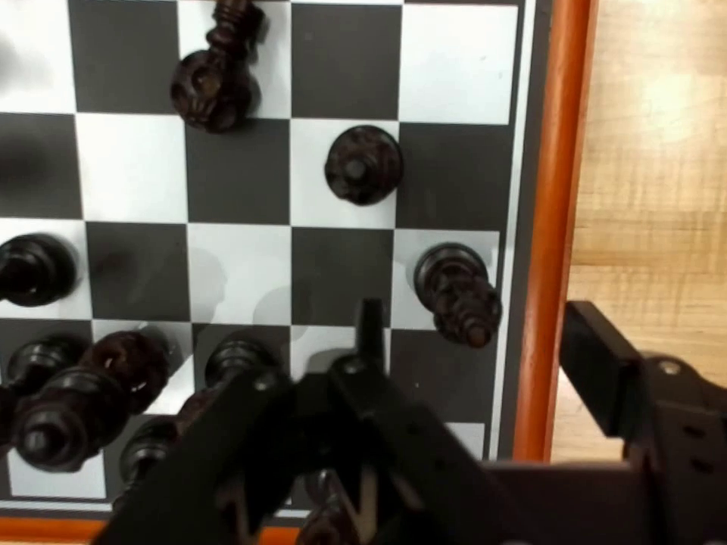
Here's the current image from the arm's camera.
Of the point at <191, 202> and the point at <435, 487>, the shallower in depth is the point at <435, 487>.
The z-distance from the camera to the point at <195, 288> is 22 cm.
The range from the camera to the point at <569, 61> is 20 cm.
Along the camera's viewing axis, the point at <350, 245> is 21 cm out.
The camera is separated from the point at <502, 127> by 20 cm.
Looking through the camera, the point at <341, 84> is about 20 cm away.
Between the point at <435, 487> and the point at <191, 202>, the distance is 16 cm.
